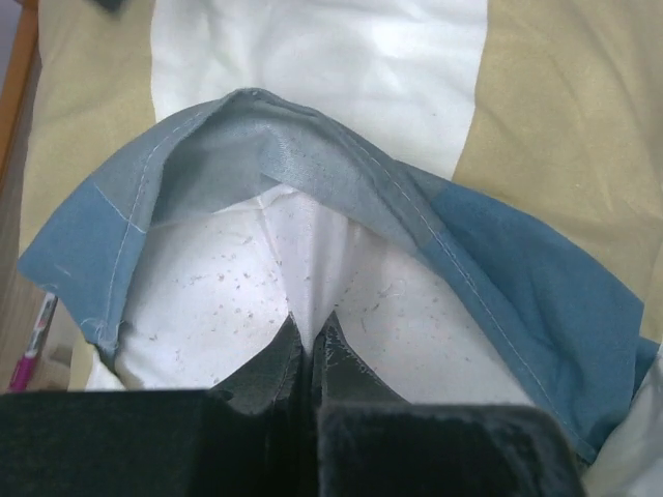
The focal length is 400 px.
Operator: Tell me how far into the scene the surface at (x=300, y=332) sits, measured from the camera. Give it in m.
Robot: 0.117
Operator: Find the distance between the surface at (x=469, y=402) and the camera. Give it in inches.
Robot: 1.3
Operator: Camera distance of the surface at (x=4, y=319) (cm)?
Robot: 42.5
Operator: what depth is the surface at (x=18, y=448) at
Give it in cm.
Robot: 3.0
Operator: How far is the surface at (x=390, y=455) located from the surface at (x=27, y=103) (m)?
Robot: 0.523
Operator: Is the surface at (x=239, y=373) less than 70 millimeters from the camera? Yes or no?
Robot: no
